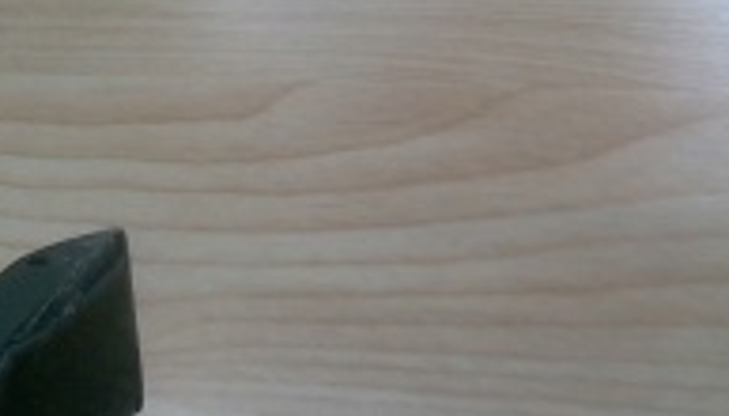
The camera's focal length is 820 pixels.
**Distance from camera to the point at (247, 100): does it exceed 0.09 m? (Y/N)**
Y

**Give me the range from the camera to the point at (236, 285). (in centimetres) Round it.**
approximately 16 cm

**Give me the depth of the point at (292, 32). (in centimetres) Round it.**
approximately 22 cm

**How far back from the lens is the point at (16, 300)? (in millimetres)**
approximately 80 mm

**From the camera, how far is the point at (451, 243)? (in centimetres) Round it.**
approximately 16 cm

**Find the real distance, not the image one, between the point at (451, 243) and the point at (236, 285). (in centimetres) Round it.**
approximately 4 cm

